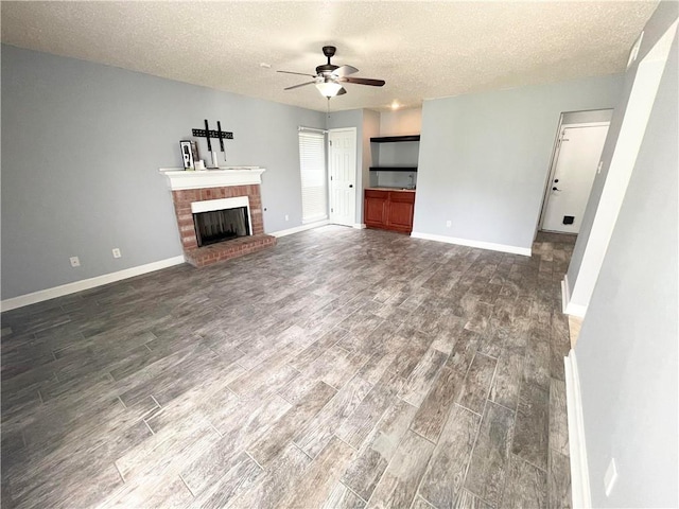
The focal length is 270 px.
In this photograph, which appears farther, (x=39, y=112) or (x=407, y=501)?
(x=39, y=112)

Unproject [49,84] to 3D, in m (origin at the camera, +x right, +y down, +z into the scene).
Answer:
(-2.98, -1.75, 2.76)

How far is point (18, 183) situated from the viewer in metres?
2.71

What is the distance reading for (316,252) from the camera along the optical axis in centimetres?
457

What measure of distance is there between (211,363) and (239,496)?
1.02 meters

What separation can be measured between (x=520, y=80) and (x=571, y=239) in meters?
3.45

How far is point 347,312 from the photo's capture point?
275cm

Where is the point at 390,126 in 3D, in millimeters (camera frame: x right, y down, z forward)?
(1158, -2876, 6043)

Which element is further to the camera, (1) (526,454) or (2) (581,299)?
(2) (581,299)

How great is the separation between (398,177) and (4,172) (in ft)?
19.4

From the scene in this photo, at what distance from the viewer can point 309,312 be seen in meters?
2.76

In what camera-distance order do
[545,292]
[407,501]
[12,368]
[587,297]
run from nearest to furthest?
1. [407,501]
2. [12,368]
3. [587,297]
4. [545,292]

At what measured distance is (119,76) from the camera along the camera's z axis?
3168 mm

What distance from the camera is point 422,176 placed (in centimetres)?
504

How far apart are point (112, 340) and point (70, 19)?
2.61m

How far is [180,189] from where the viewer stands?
3.86m

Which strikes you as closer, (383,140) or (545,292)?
(545,292)

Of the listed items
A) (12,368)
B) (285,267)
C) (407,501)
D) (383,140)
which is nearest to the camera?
(407,501)

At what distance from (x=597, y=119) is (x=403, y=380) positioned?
631 cm

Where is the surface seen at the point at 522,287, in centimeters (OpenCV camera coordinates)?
(221, 40, 325)

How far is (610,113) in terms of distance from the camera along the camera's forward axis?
4.86m

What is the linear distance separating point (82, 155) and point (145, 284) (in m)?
1.62

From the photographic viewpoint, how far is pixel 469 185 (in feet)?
15.1
